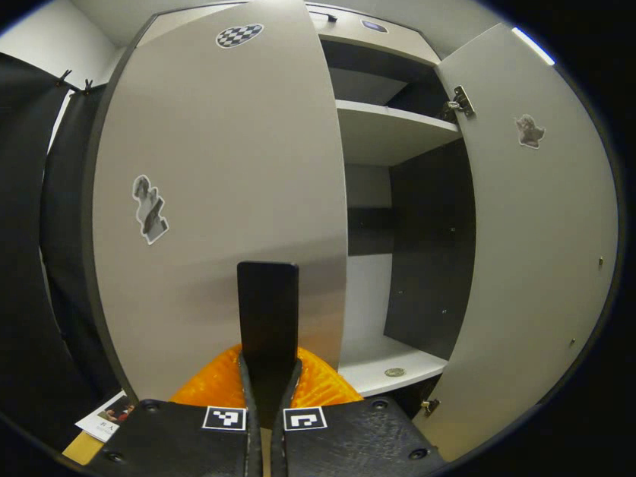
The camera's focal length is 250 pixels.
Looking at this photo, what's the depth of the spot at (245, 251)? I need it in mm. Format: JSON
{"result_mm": 208}
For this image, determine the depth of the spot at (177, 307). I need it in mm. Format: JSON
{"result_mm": 191}
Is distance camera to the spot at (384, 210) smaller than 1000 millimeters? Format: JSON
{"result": true}
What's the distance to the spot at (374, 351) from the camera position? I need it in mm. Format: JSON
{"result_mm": 468}
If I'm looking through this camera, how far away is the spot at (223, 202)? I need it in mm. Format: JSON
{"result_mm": 201}
